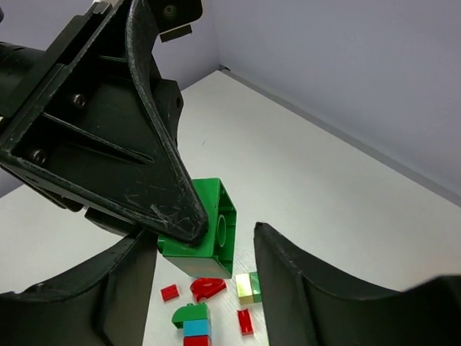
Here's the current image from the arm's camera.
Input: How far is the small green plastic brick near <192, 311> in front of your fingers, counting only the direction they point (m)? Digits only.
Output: 0.065
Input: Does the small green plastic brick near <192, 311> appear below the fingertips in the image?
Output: yes
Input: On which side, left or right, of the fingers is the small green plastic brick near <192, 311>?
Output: left
